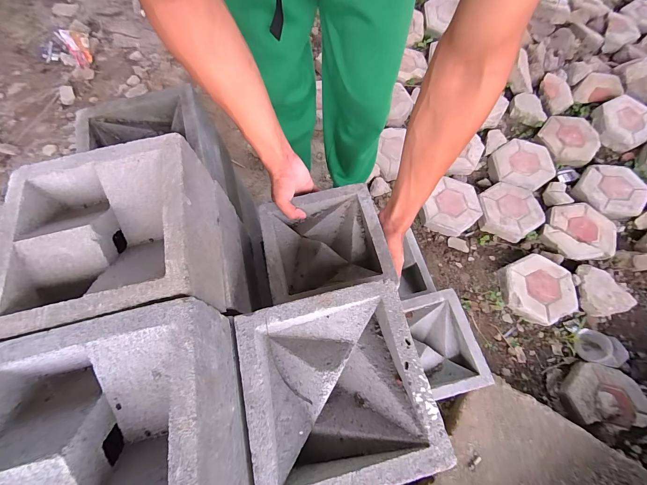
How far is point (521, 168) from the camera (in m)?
1.06
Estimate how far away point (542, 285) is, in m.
0.89
